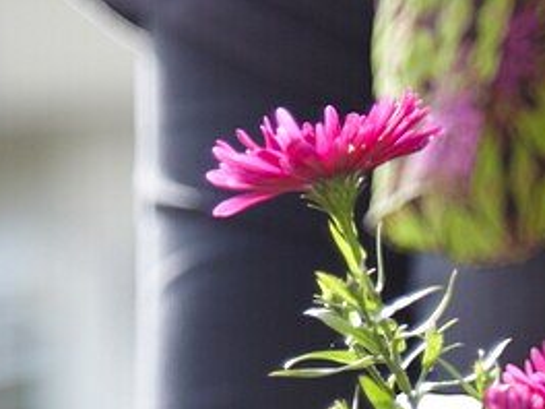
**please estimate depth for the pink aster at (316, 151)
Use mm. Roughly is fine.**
I'd say 618 mm.

